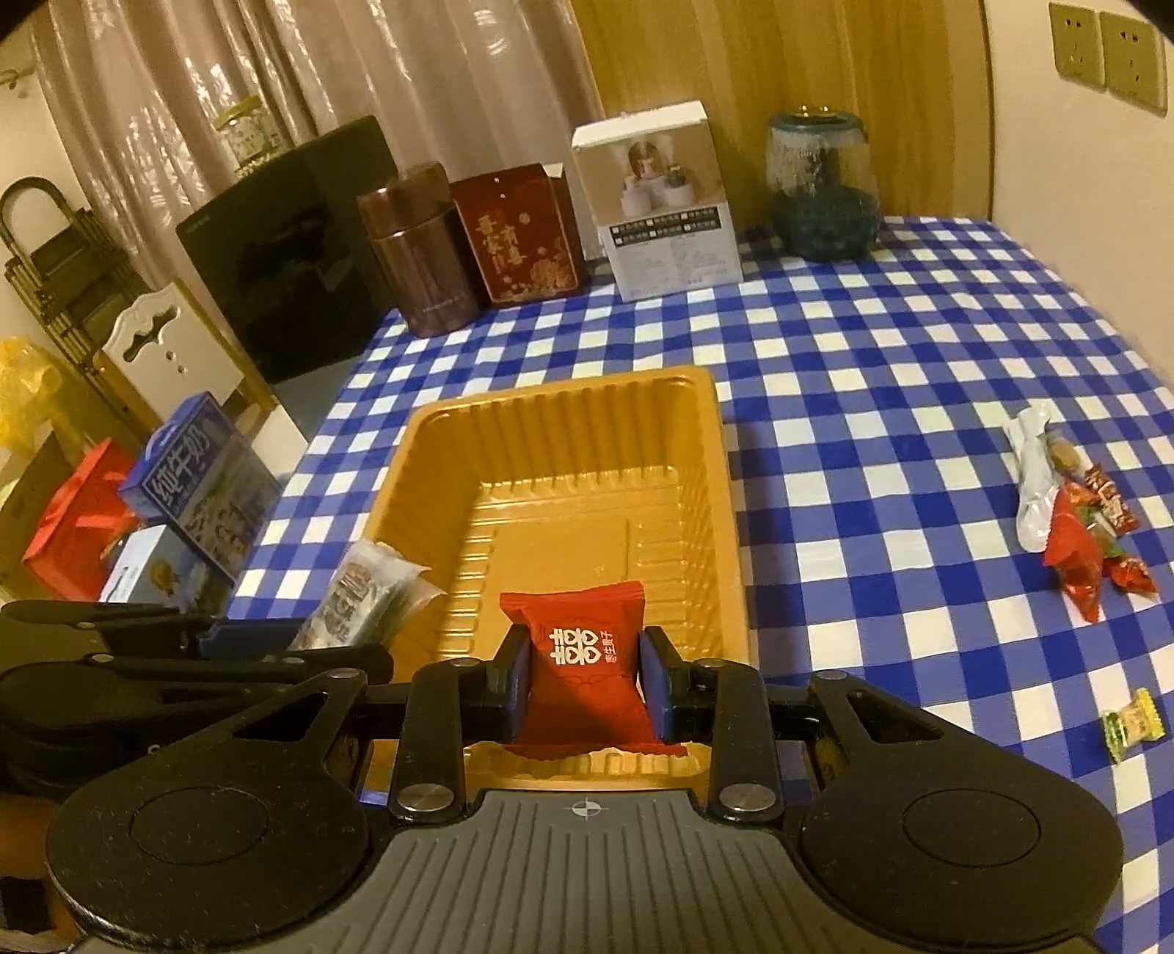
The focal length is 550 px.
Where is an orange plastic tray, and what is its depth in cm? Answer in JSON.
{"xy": [569, 485], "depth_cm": 39.0}
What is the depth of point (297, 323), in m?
0.810
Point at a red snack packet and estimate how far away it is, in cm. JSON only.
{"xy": [585, 700], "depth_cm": 11.9}
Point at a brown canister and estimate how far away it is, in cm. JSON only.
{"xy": [409, 216], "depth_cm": 51.4}
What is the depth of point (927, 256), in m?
0.482
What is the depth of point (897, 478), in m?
0.314
